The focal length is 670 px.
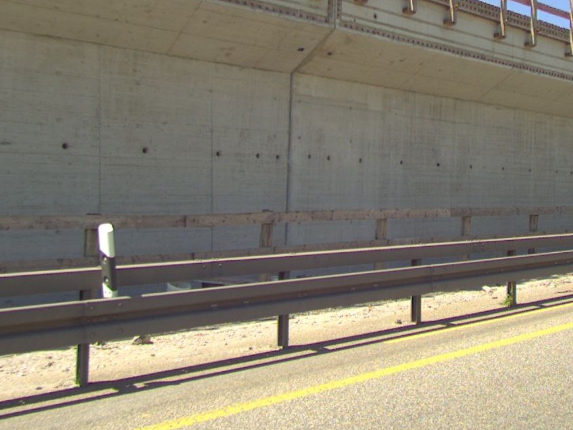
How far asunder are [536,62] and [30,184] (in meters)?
10.4

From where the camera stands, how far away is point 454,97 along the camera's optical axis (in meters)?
13.8

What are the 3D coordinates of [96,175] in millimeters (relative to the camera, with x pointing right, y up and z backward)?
(-2530, 519, -9111)

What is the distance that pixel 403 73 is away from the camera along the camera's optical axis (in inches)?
485

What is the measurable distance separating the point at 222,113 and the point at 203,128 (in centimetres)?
40

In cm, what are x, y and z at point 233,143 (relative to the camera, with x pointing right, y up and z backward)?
(-81, 107, -1044)

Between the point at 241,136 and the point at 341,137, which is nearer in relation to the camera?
the point at 241,136

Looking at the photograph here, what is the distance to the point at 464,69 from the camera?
12861mm

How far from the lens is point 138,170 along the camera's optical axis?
31.1 feet

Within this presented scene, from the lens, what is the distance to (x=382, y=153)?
12.5 metres

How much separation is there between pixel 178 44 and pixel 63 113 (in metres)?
1.90

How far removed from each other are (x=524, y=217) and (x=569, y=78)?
125 inches

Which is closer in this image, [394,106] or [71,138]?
[71,138]

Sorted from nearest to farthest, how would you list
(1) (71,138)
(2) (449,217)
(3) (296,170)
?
(1) (71,138) < (3) (296,170) < (2) (449,217)

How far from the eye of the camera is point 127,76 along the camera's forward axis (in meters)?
9.35

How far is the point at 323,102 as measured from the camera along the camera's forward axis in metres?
11.5

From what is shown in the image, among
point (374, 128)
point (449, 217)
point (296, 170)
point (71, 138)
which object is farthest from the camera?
point (449, 217)

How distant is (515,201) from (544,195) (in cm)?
125

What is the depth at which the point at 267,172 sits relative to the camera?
10818mm

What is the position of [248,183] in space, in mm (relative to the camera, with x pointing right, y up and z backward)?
(-591, 478, -10619)

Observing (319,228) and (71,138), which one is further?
(319,228)

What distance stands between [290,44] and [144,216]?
13.0 feet

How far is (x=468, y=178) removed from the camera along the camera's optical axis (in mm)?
14117
